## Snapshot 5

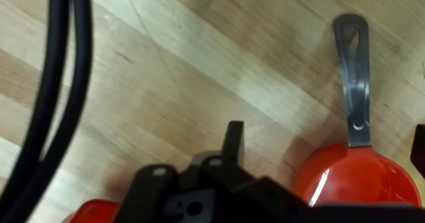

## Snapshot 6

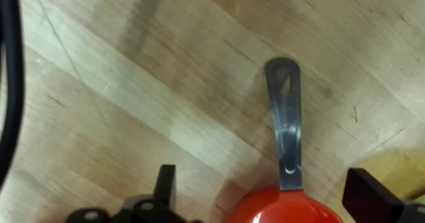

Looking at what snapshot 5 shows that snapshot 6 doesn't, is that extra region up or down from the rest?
Down.

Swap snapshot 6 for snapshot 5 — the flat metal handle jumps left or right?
Right.

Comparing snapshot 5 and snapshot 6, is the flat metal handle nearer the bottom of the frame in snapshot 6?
Yes.

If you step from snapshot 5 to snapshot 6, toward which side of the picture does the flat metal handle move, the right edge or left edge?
Left edge.

